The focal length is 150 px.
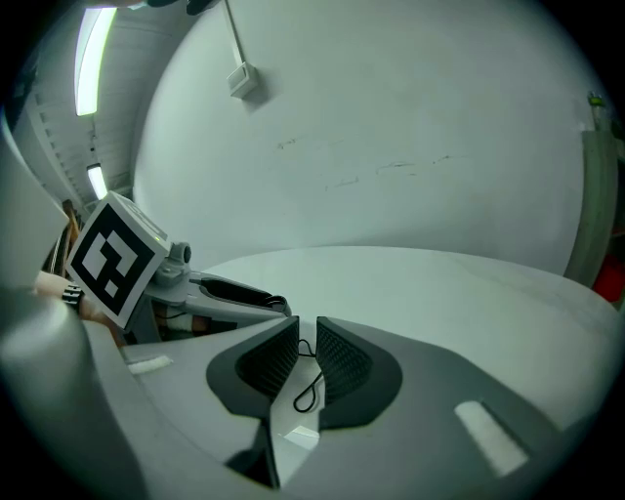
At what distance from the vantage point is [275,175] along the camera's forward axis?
402 mm

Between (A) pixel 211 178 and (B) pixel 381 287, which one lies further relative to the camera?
(A) pixel 211 178

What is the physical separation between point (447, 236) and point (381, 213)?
178 mm

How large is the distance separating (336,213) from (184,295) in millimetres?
360

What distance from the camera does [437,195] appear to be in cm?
26.2

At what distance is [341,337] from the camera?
77mm

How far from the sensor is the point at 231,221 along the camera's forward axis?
1.872 feet

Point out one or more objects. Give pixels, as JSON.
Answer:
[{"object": "thin black cord", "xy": [308, 394]}]

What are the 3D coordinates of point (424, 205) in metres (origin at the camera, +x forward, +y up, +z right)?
(0.285, 0.100, 0.257)

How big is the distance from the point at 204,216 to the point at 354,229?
0.723m

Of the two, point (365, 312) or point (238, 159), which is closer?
point (365, 312)

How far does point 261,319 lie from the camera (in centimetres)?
12.2

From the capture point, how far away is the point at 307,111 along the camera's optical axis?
288 mm

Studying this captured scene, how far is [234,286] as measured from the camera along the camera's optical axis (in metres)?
0.173

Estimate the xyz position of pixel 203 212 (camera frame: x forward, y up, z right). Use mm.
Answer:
(640, 186, -545)

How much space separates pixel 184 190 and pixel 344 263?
924mm

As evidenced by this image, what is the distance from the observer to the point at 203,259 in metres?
0.876

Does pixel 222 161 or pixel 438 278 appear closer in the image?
pixel 438 278
